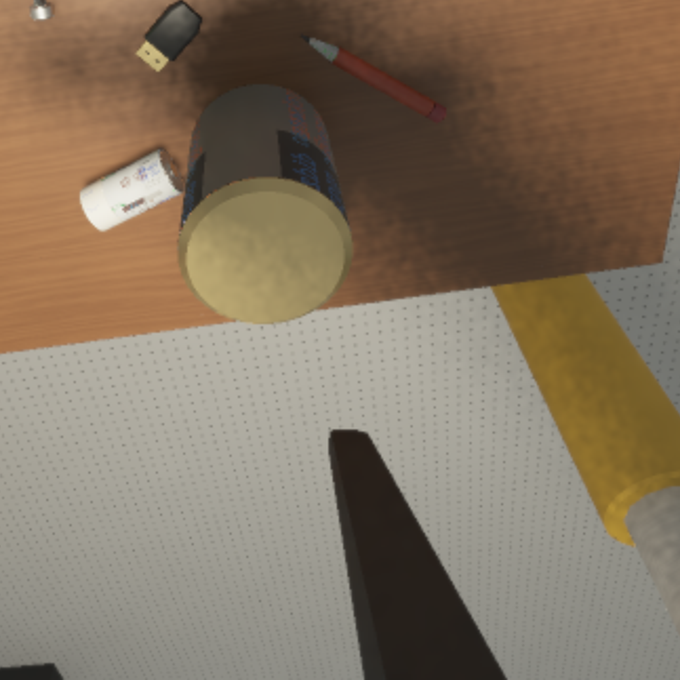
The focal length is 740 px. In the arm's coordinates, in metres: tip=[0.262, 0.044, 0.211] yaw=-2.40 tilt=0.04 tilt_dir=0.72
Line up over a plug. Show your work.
Plug: at (169, 34)
Spot straight below the gripper: (178, 14)
Error right in the picture: about -0.005 m
Error up in the picture: about -0.009 m
Picture right, in the arm's axes = (cos(yaw), sin(yaw)) = (cos(-2.40), sin(-2.40)) = (-0.737, -0.675)
Picture up, in the arm's axes = (-sin(yaw), cos(yaw)) = (0.675, -0.737)
Move = error right * picture right + error up * picture up = -0.005 * (-0.737, -0.675) + (-0.009) * (0.675, -0.737) = (-0.002, 0.010) m
Goal = tip + move = (0.262, 0.044) + (-0.002, 0.010) = (0.260, 0.054) m
Length of the move = sqrt((-0.002)^2 + 0.010^2) = 0.010 m
Lined up before moving (within 0.02 m)? 0.010 < 0.02, so yes
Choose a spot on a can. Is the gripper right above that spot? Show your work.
Can: at (262, 209)
Spot straight below the gripper: (178, 14)
Error right in the picture: about 0.038 m
Error up in the picture: about -0.047 m
Picture right, in the arm's axes = (cos(yaw), sin(yaw)) = (cos(-2.40), sin(-2.40)) = (-0.737, -0.675)
Picture up, in the arm's axes = (-sin(yaw), cos(yaw)) = (0.675, -0.737)
Move = error right * picture right + error up * picture up = 0.038 * (-0.737, -0.675) + (-0.047) * (0.675, -0.737) = (-0.060, 0.009) m
Goal = tip + move = (0.262, 0.044) + (-0.060, 0.009) = (0.202, 0.053) m
Length of the move = sqrt((-0.060)^2 + 0.009^2) = 0.061 m
Lined up (within 0.02 m)? 0.061 >= 0.02, so no
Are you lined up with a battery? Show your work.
Battery: at (131, 190)
Spot straight below the gripper: (178, 14)
Error right in the picture: about -0.027 m
Error up in the picture: about -0.085 m
Picture right, in the arm's axes = (cos(yaw), sin(yaw)) = (cos(-2.40), sin(-2.40)) = (-0.737, -0.675)
Picture up, in the arm's axes = (-sin(yaw), cos(yaw)) = (0.675, -0.737)
Move = error right * picture right + error up * picture up = -0.027 * (-0.737, -0.675) + (-0.085) * (0.675, -0.737) = (-0.037, 0.081) m
Goal = tip + move = (0.262, 0.044) + (-0.037, 0.081) = (0.225, 0.125) m
Length of the move = sqrt((-0.037)^2 + 0.081^2) = 0.089 m
Lined up (within 0.02 m)? 0.089 >= 0.02, so no
